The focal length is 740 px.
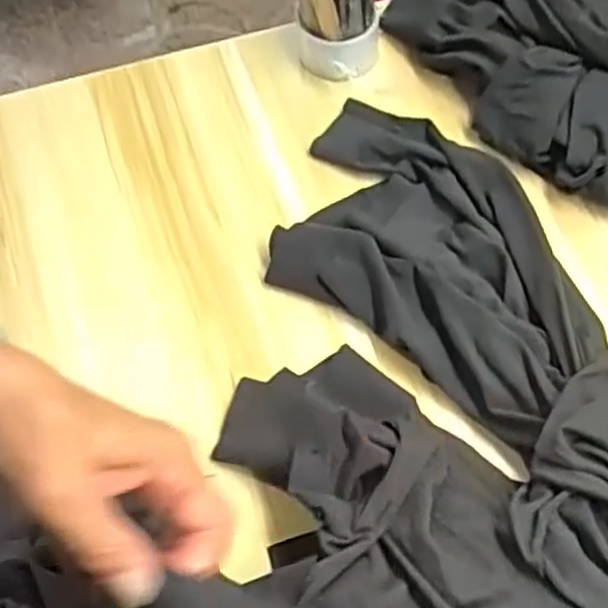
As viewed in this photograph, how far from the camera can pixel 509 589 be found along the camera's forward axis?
1.425 feet

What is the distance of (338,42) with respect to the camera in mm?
758

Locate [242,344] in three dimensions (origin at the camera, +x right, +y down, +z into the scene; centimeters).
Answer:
(-5.3, 3.9, 67.9)

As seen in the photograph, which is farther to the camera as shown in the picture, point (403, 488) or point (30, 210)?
point (30, 210)

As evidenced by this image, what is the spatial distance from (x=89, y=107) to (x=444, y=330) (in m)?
0.42

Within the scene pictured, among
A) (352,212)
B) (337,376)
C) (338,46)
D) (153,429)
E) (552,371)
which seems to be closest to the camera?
(153,429)

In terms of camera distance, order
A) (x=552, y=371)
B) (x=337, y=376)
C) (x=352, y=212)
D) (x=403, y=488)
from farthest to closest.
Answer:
(x=352, y=212) > (x=337, y=376) > (x=552, y=371) > (x=403, y=488)

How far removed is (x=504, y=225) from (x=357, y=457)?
28.0 cm

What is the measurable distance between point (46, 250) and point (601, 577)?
1.940 feet

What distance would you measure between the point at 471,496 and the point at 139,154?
1.496 feet

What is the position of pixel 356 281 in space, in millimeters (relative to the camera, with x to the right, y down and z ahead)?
(47, -17, 624)

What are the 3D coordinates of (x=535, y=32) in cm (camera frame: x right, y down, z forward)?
(24.2, -27.6, 77.1)

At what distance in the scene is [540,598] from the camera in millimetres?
431

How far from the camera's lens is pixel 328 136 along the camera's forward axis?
2.389 ft

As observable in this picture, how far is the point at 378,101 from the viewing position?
31.10 inches

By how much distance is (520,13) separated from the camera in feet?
2.52

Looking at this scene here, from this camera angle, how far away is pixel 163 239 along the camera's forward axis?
0.73 meters

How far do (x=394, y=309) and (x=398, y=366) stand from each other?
2.30 inches

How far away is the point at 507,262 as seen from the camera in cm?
62.1

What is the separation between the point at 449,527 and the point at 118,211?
447 millimetres

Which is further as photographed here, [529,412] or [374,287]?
[374,287]

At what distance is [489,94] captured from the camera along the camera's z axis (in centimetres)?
70.3

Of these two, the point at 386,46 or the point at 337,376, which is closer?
the point at 337,376
